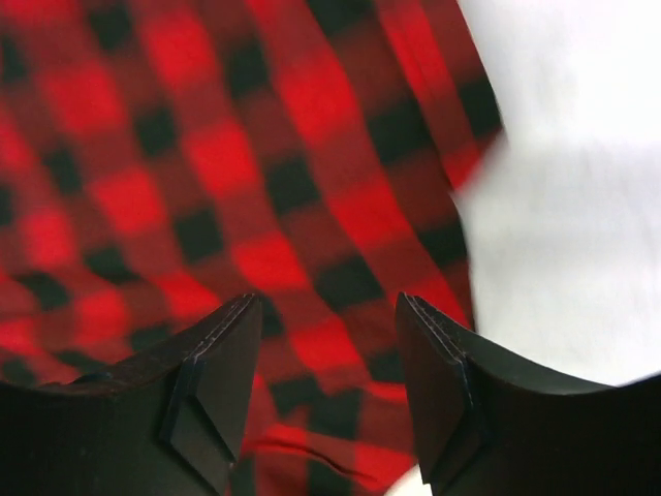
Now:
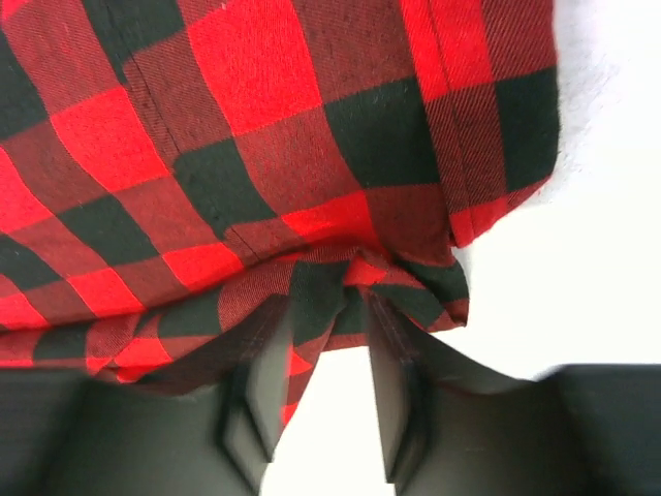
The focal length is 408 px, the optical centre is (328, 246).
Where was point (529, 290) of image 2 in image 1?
[480, 284]
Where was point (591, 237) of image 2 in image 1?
[518, 243]
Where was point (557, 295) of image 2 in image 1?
[499, 289]
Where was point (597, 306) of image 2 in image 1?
[528, 301]
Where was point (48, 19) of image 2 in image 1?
[200, 72]
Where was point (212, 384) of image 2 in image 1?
on the gripper
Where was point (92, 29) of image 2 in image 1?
[226, 79]
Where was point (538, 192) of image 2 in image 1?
[484, 208]
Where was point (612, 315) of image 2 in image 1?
[539, 310]
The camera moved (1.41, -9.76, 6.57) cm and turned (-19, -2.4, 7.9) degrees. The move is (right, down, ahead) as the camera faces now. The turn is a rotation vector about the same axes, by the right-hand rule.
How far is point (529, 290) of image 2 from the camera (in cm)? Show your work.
Same point in image 1: (480, 284)
Lens distortion: small
Corrected for the turn = (480, 284) rotated by (19, 2.4, -7.9) degrees = (500, 123)
Parallax in y = 123 - 290 = -167 px
Pixels from centre = 123 - 246 = -123 px
Depth = (focal length × move down - pixels from centre × move ahead) / parallax = (408 × (-9.76) - (-123) × 6.57) / (-167) = (-3982.08 - (-808.11)) / (-167) = -3173.97 / (-167) = 19.0 cm
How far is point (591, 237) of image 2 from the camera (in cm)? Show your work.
Same point in image 1: (518, 243)
Lens distortion: small
Corrected for the turn = (518, 243) rotated by (19, 2.4, -7.9) degrees = (542, 70)
Parallax in y = 70 - 237 = -167 px
Pixels from centre = 70 - 246 = -176 px
Depth = (focal length × move down - pixels from centre × move ahead) / parallax = (408 × (-9.76) - (-176) × 6.57) / (-167) = (-3982.08 - (-1156.32)) / (-167) = -2825.76 / (-167) = 16.9 cm
